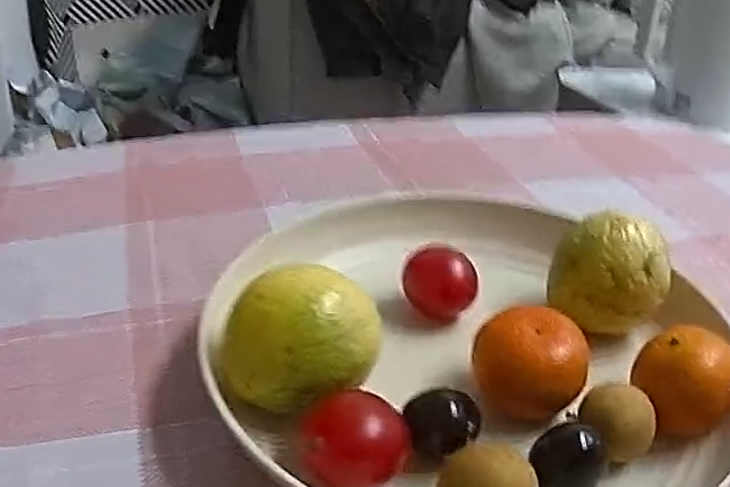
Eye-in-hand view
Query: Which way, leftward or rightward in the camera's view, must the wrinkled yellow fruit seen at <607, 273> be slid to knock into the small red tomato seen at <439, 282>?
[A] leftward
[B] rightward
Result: [A]
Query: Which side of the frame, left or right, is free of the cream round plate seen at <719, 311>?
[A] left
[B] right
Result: [A]
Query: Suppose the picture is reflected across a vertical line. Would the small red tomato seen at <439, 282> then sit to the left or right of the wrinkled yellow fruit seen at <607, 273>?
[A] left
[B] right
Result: [B]
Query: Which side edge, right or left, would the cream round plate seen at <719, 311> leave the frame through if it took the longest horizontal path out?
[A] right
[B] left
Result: [B]
